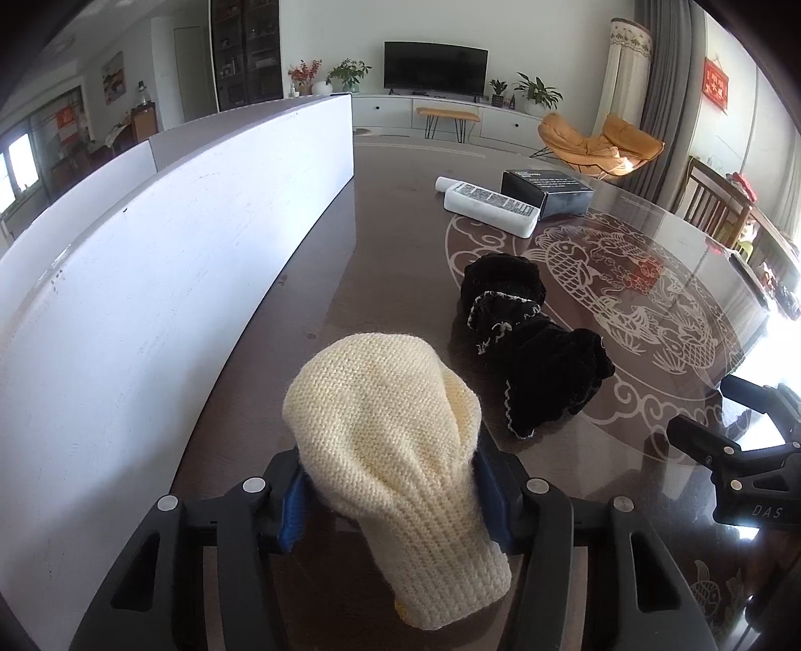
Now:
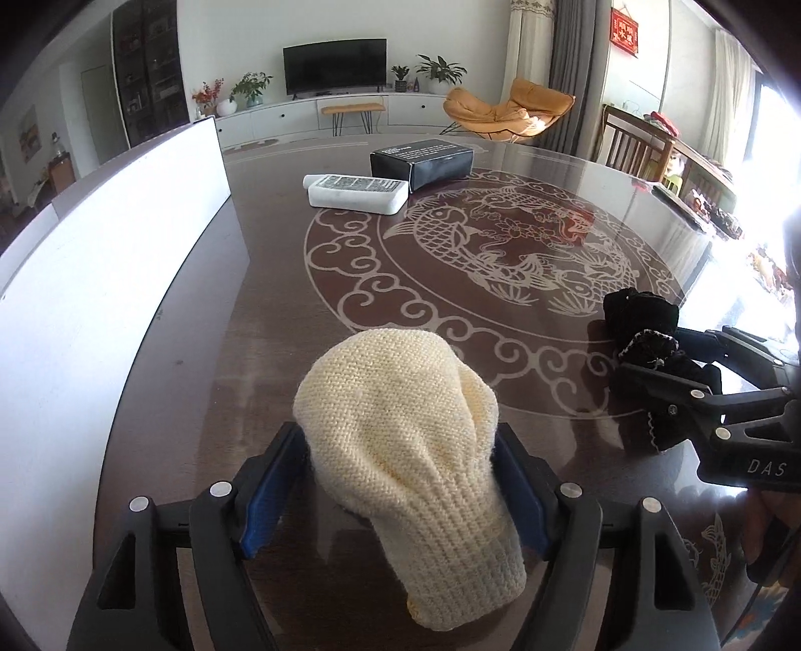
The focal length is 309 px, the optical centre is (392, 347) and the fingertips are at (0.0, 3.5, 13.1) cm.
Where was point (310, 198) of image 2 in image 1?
[446, 201]
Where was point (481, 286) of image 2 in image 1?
[604, 328]
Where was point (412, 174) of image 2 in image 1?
[545, 203]
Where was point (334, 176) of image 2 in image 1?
[469, 185]
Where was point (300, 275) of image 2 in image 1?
[441, 276]
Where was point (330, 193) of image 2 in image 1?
[468, 202]
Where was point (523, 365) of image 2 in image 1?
[633, 408]
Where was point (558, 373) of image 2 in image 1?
[656, 421]
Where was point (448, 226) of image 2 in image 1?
[574, 262]
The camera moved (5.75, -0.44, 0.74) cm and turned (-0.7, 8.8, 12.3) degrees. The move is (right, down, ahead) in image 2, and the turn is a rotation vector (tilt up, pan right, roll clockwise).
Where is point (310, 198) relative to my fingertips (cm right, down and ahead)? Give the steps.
Same point in image 1: (446, 201)
Lens distortion: too large to triangulate
Estimated depth: about 26.1 cm
Right of the camera: about -7.7 cm
Down from the camera: about -14.2 cm
Offset = (right, down, depth) - fingertips = (-7.7, -14.2, 26.1) - (0.0, 3.5, 13.1) = (-7.7, -17.7, 13.0) cm
Would the fingertips close on that exact spot? no
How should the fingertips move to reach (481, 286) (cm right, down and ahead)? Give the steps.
Same point in image 1: (604, 328)
Lens distortion: too large to triangulate
Estimated depth: about 19.9 cm
Right of the camera: about 6.0 cm
Down from the camera: about -4.1 cm
Offset = (right, down, depth) - fingertips = (6.0, -4.1, 19.9) - (0.0, 3.5, 13.1) = (6.0, -7.6, 6.8) cm
Would the fingertips close on that exact spot? no
